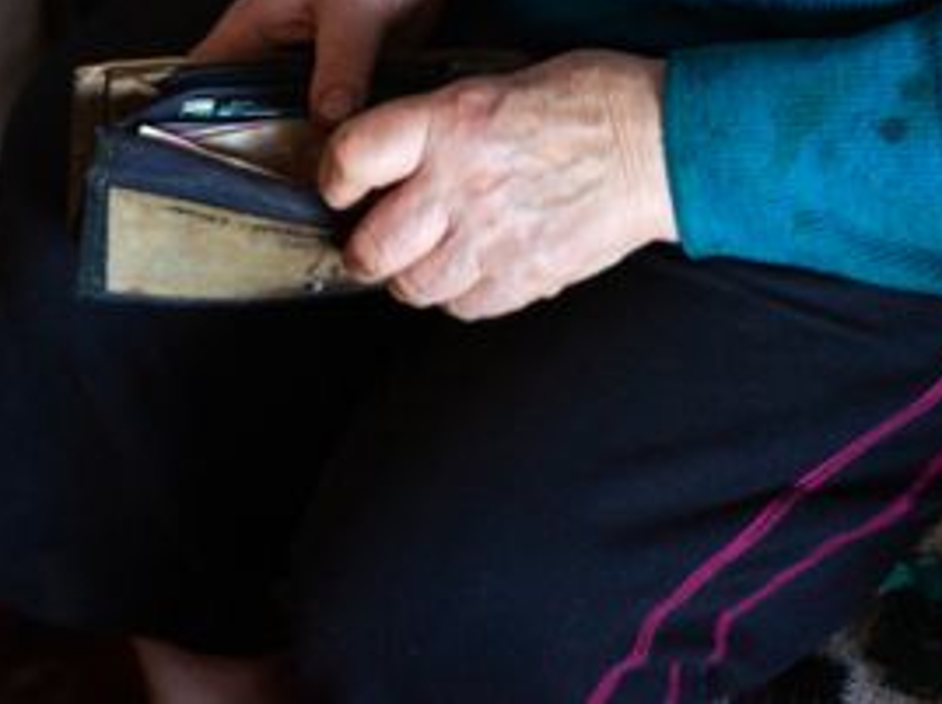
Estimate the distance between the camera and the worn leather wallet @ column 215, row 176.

Around 98.8 centimetres.

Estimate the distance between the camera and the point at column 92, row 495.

Around 115.5 centimetres.

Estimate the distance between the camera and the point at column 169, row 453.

Around 114.1 centimetres.

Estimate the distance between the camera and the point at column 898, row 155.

Around 97.6 centimetres.

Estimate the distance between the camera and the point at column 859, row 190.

Around 98.4 centimetres.

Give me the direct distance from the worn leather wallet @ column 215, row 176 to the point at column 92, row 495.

Around 22.8 centimetres.

